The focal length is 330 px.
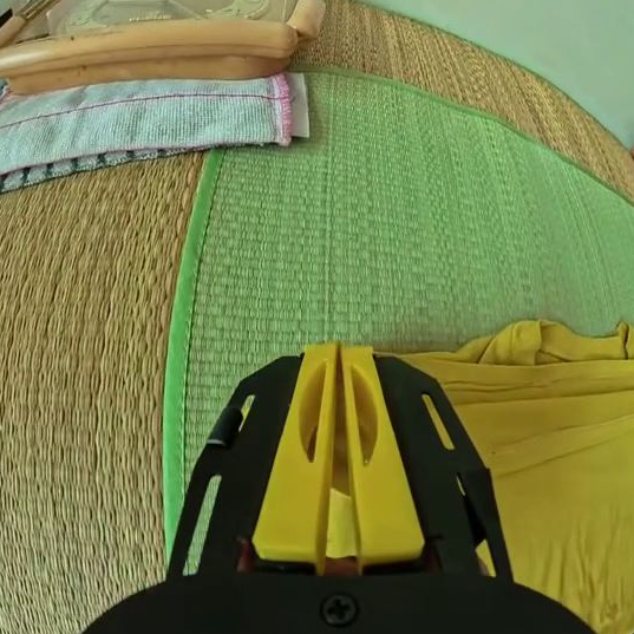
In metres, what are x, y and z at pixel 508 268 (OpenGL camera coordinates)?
(0.218, 0.061, -0.343)

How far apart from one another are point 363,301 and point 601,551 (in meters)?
0.43

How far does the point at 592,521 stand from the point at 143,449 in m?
0.47

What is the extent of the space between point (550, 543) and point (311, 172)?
45.4 centimetres

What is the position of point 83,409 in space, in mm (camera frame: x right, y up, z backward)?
(-173, -61, -203)

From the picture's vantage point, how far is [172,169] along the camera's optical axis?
284 millimetres

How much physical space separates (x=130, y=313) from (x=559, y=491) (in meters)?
0.44

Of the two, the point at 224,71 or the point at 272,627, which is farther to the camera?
the point at 224,71

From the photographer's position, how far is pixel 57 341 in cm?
21.4

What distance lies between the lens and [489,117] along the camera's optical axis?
44.1cm

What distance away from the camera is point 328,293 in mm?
276

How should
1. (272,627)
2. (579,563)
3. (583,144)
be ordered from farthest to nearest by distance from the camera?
(583,144) > (579,563) > (272,627)

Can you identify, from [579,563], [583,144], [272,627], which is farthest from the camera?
[583,144]

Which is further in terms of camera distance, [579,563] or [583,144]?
[583,144]

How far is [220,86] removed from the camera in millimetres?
302

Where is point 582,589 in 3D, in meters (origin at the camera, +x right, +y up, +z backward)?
(0.312, -0.312, -0.219)

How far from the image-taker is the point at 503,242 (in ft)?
1.16

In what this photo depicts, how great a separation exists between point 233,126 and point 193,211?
0.09 metres

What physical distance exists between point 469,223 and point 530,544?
1.153 ft

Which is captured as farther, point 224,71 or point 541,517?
point 224,71

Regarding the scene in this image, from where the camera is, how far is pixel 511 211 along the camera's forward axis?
1.236 feet

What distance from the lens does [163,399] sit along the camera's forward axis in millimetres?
220

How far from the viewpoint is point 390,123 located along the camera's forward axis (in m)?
0.37
